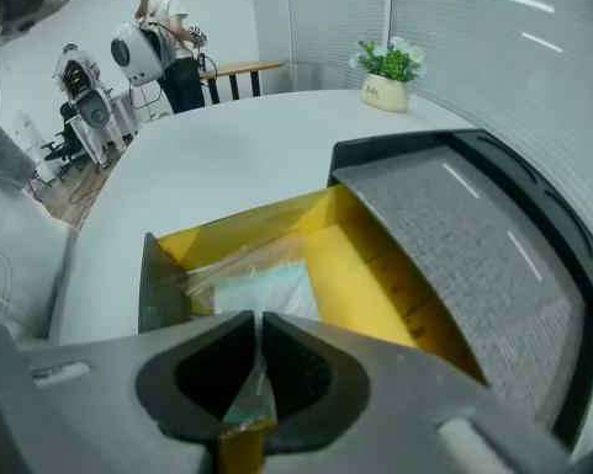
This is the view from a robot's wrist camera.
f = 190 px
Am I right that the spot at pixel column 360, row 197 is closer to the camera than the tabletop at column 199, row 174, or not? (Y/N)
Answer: Y.
